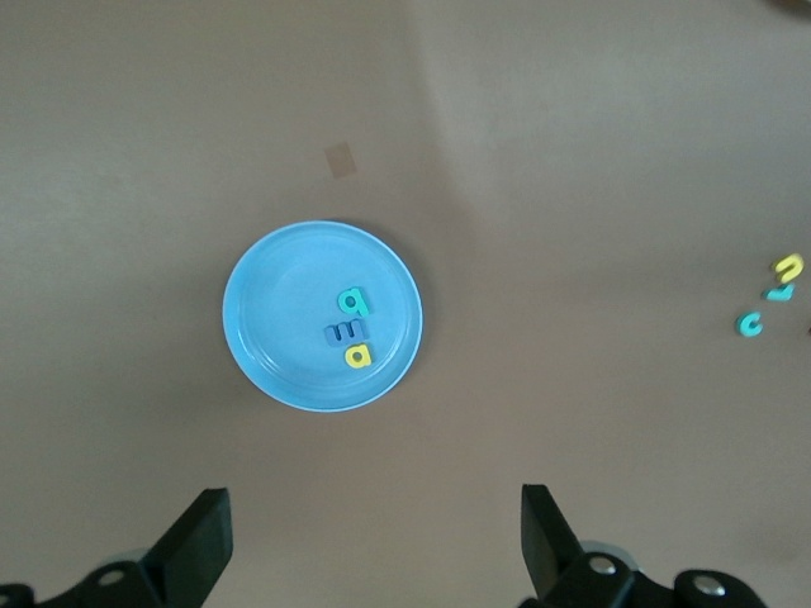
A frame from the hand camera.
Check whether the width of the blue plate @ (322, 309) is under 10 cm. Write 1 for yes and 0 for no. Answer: 0
